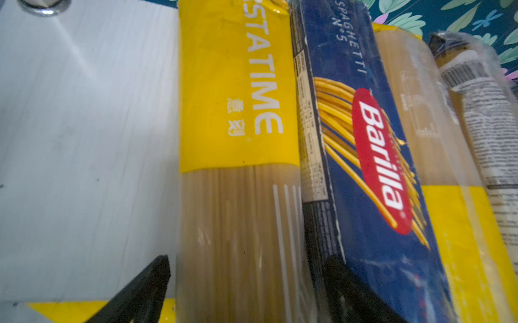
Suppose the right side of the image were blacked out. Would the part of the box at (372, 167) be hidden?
yes

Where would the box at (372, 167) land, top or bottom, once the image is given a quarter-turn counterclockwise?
top

